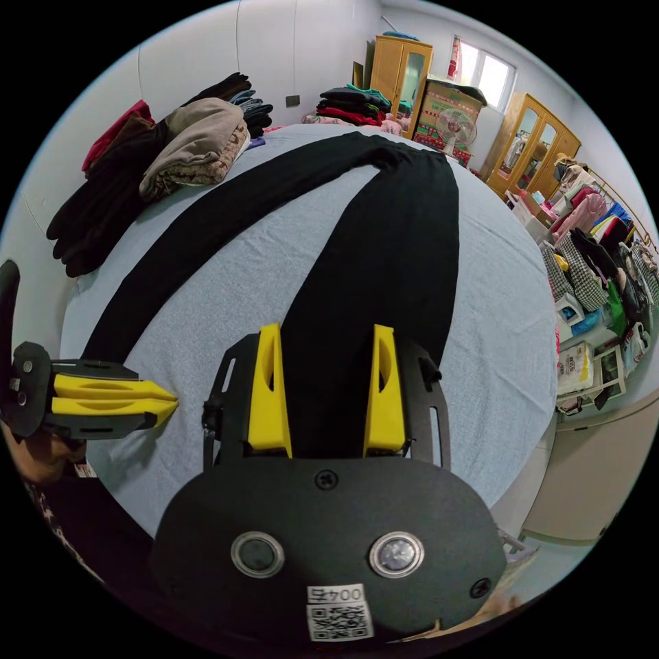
Operator: Tell me how far into the scene point (483, 322) sits, measured from the camera.
Robot: 17.2 centimeters
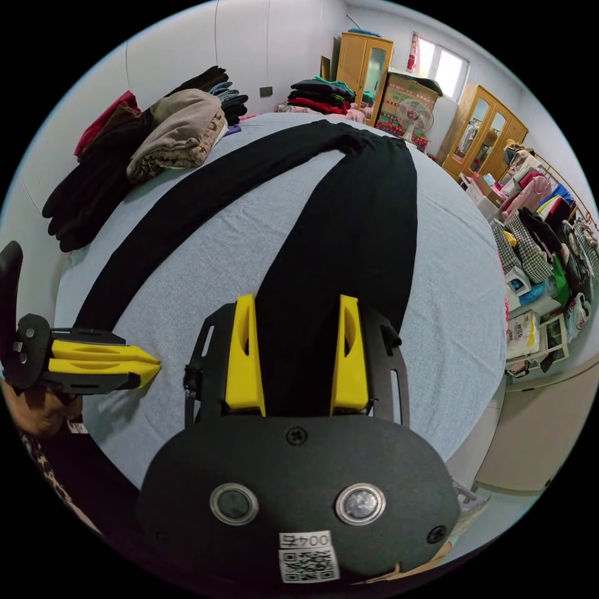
Operator: Tell me how far into the scene point (174, 260) sits, measured from the camera.
Robot: 20.5 centimeters
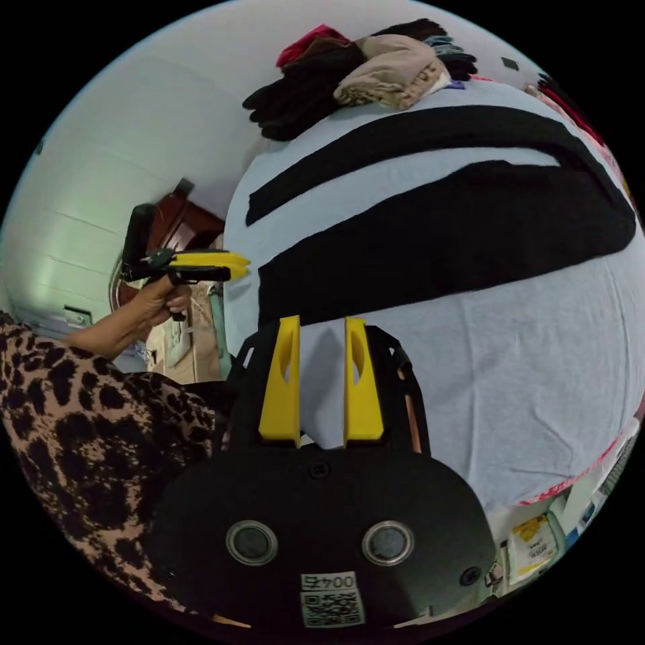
Operator: Tell me how far into the scene point (382, 478) sits, measured from the camera.
Robot: 4.2 centimeters
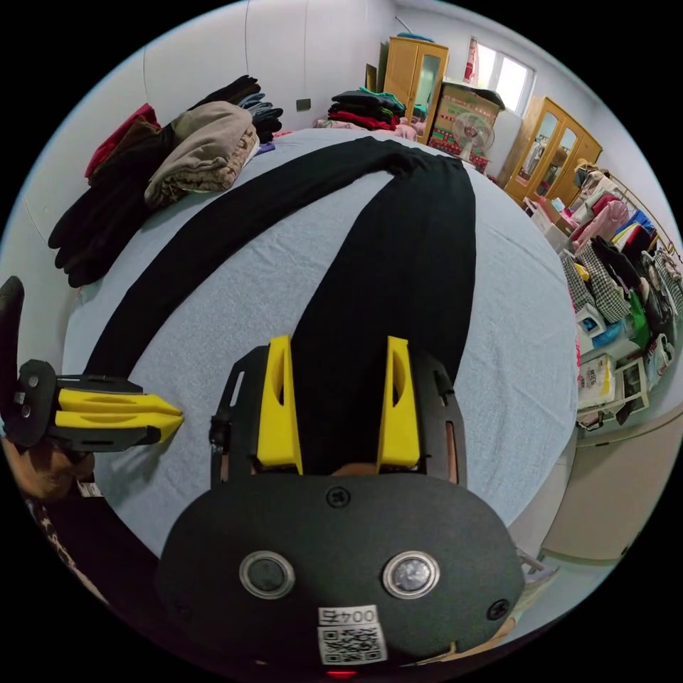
Operator: Tell me how far into the scene point (191, 213) sits, measured from the camera.
Robot: 27.9 centimeters
